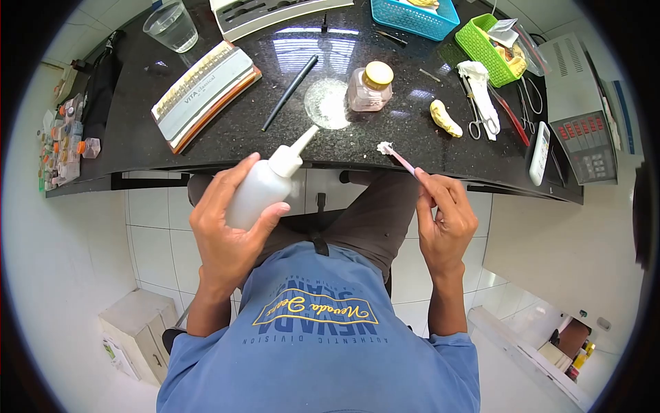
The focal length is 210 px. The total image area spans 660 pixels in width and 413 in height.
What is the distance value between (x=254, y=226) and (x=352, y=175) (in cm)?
72.8

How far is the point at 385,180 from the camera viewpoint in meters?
0.576

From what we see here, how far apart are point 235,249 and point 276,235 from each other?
42.8 centimetres

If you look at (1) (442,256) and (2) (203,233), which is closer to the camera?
(2) (203,233)

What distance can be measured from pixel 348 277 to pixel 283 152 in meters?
0.262

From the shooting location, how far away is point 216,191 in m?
0.175

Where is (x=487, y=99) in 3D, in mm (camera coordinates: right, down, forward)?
(273, -197, 242)

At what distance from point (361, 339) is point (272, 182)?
19.8 centimetres

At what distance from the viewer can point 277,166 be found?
0.188 m

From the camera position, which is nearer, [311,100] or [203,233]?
[203,233]

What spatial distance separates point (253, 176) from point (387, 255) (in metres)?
0.427

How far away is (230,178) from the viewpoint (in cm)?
18.1

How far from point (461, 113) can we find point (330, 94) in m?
0.205

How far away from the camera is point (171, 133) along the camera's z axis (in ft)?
0.658

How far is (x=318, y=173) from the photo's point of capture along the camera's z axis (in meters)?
0.976

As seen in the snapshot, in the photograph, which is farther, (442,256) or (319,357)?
(442,256)

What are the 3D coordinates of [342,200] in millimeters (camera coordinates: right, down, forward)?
(75, -70, 1033)

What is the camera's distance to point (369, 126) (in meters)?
0.246

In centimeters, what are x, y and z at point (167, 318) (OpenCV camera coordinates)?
(-96.2, 62.1, 89.1)

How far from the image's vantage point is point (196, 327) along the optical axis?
0.856 feet

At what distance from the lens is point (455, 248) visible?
0.214m
